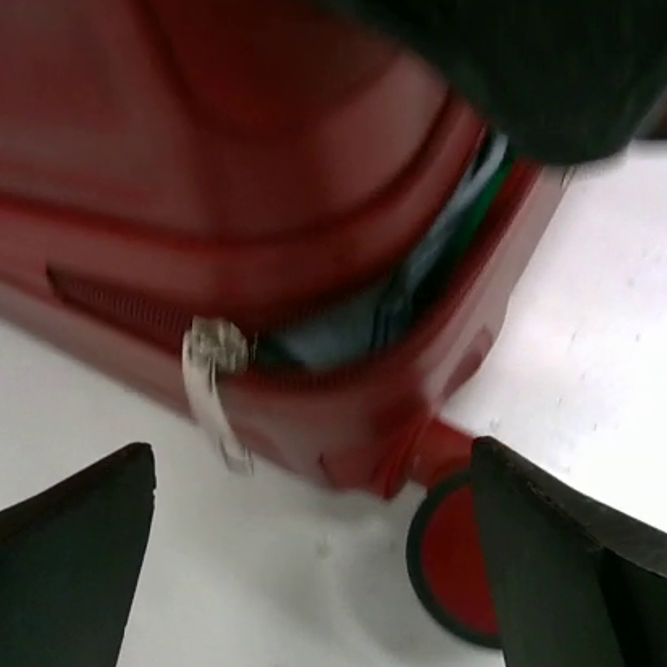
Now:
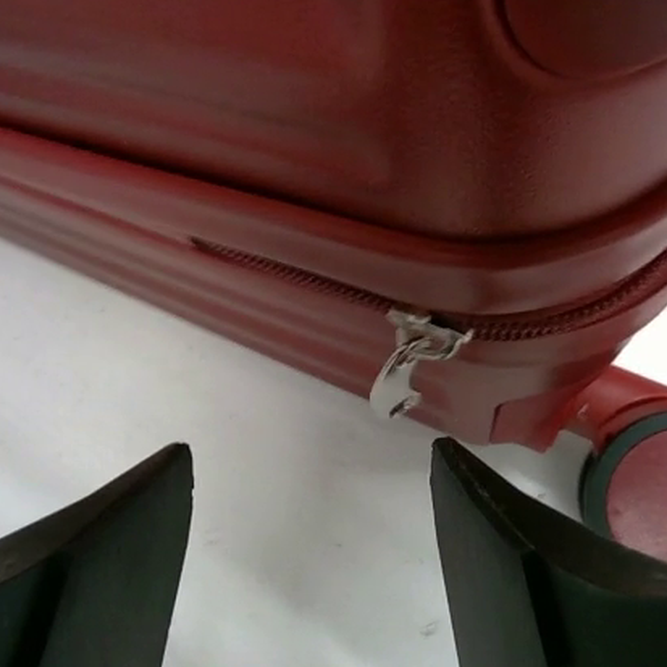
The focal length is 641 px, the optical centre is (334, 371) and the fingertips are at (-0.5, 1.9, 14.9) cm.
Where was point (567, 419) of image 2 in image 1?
[406, 470]
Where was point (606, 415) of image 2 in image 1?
[432, 468]
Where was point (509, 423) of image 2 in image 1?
[345, 474]
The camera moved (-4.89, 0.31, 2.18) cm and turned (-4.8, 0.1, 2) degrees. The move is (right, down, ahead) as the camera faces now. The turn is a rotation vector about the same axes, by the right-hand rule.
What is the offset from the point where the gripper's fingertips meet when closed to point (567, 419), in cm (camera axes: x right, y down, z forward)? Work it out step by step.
Same point in image 1: (406, 470)
Lens distortion: small
Without the rotation = (406, 470) rotated by (4.8, -0.1, -2) degrees = (407, 413)
Shift in x = 407 - 567 = -160 px
Pixels from centre = 407 - 334 = 73 px
Depth = (focal length * move right - pixels from centre * move ahead) / shift = (641 * (-4.89) - 73 * 2.18) / (-160) = (-3134.49 - 159.14) / (-160) = -3293.63 / (-160) = 20.6 cm
Right of the camera = (x - centre x) * depth / focal length = (567 - 334) * 20.6 / 641 = 7.5 cm
Down from the camera = (y - centre y) * depth / focal length = (419 - 371) * 20.6 / 641 = 1.5 cm
From the fingertips = (right, down, depth) - fingertips = (7.5, 1.5, 20.6) - (-0.5, 1.9, 14.9) = (8.0, -0.4, 5.7) cm
Between the fingers? no
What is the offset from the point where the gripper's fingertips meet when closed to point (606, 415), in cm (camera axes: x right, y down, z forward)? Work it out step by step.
Same point in image 1: (432, 468)
Lens distortion: small
Without the rotation = (432, 468) rotated by (4.8, -0.1, -2) degrees = (432, 410)
Shift in x = 432 - 606 = -174 px
Pixels from centre = 432 - 334 = 98 px
Depth = (focal length * move right - pixels from centre * move ahead) / shift = (641 * (-4.89) - 98 * 2.18) / (-174) = (-3134.49 - 213.64) / (-174) = -3348.13 / (-174) = 19.2 cm
Right of the camera = (x - centre x) * depth / focal length = (606 - 334) * 19.2 / 641 = 8.1 cm
Down from the camera = (y - centre y) * depth / focal length = (415 - 371) * 19.2 / 641 = 1.3 cm
From the fingertips = (right, down, depth) - fingertips = (8.1, 1.3, 19.2) - (-0.5, 1.9, 14.9) = (8.6, -0.6, 4.3) cm
Between the fingers? no
